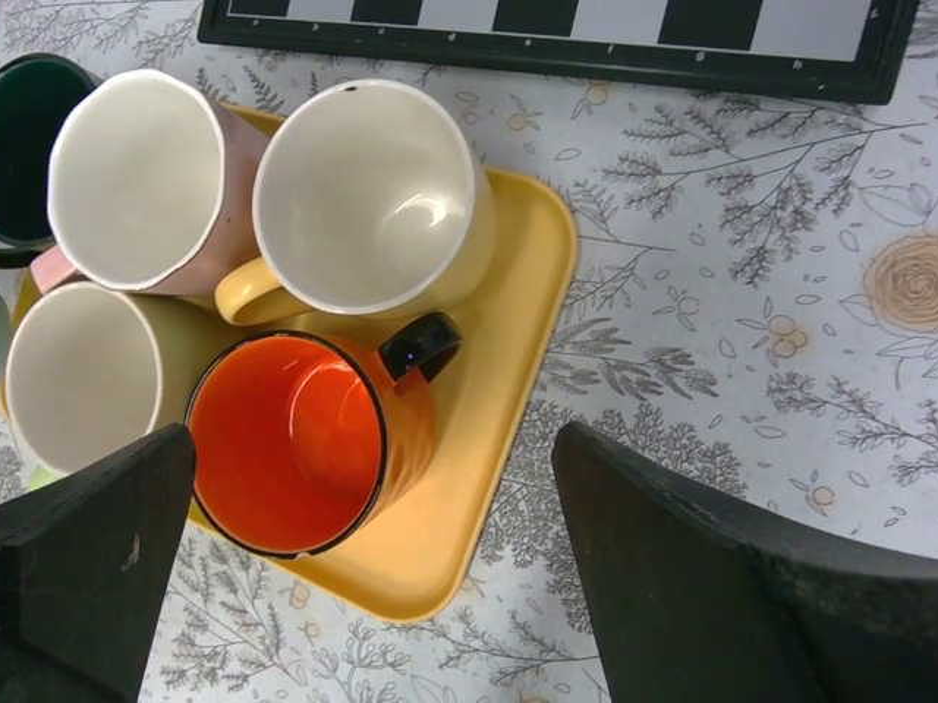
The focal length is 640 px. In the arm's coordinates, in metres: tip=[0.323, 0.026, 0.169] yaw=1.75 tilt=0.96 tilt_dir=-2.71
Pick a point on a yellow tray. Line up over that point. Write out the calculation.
Yellow tray: pixel (394, 570)
Spot straight below the gripper: (492, 408)
Gap right in the picture ≈ -0.050 m
Gap up in the picture ≈ -0.080 m
Picture right, in the arm's axes = (cos(yaw), sin(yaw)) = (cos(1.75), sin(1.75)) = (-0.178, 0.984)
Picture up, in the arm's axes = (-sin(yaw), cos(yaw)) = (-0.984, -0.178)
Move = gap right × picture right + gap up × picture up = -0.050 × (-0.178, 0.984) + (-0.080) × (-0.984, -0.178) = (0.088, -0.035) m
New position = tip + move = (0.323, 0.026) + (0.088, -0.035) = (0.411, -0.009) m
Length of the move = √(0.088² + (-0.035)²) = 0.095 m
Lined up before moving (within 0.02 m)? 0.095 ≥ 0.02, so no
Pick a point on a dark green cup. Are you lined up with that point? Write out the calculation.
Dark green cup: pixel (35, 88)
Spot straight below the gripper: (492, 408)
Gap right in the picture ≈ -0.200 m
Gap up in the picture ≈ 0.154 m
Picture right, in the arm's axes = (cos(yaw), sin(yaw)) = (cos(1.75), sin(1.75)) = (-0.178, 0.984)
Picture up, in the arm's axes = (-sin(yaw), cos(yaw)) = (-0.984, -0.178)
Move = gap right × picture right + gap up × picture up = -0.200 × (-0.178, 0.984) + 0.154 × (-0.984, -0.178) = (-0.116, -0.224) m
New position = tip + move = (0.323, 0.026) + (-0.116, -0.224) = (0.207, -0.198) m
Length of the move = √((-0.116)² + (-0.224)²) = 0.252 m
Lined up (within 0.02 m)? 0.252 ≥ 0.02, so no
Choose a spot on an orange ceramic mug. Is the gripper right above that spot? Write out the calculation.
Orange ceramic mug: pixel (312, 413)
Spot straight below the gripper: (492, 408)
Gap right in the picture ≈ -0.090 m
Gap up in the picture ≈ -0.002 m
Picture right, in the arm's axes = (cos(yaw), sin(yaw)) = (cos(1.75), sin(1.75)) = (-0.178, 0.984)
Picture up, in the arm's axes = (-sin(yaw), cos(yaw)) = (-0.984, -0.178)
Move = gap right × picture right + gap up × picture up = -0.090 × (-0.178, 0.984) + (-0.002) × (-0.984, -0.178) = (0.018, -0.088) m
New position = tip + move = (0.323, 0.026) + (0.018, -0.088) = (0.341, -0.062) m
Length of the move = √(0.018² + (-0.088)²) = 0.090 m
Lined up (within 0.02 m)? 0.090 ≥ 0.02, so no
